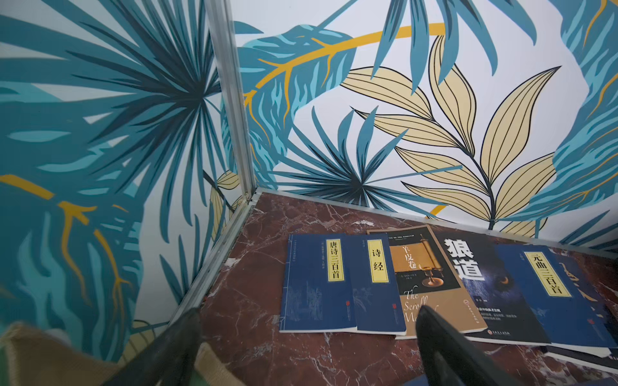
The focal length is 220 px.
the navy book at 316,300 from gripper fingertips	0.321m
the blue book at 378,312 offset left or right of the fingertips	0.122m right
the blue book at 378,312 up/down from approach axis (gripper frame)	0.256m down
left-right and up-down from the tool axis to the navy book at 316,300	0.015m right, 0.249m down
